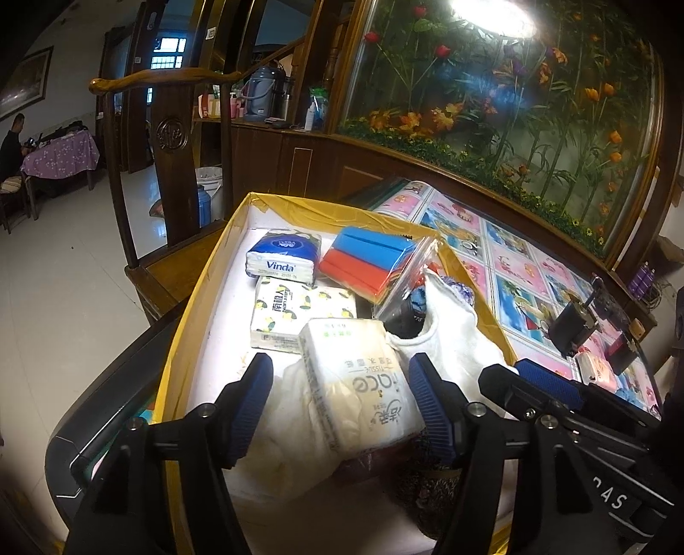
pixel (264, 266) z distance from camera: 19 cm.
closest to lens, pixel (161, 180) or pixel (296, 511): Pixel (296, 511).
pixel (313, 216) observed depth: 29 cm.
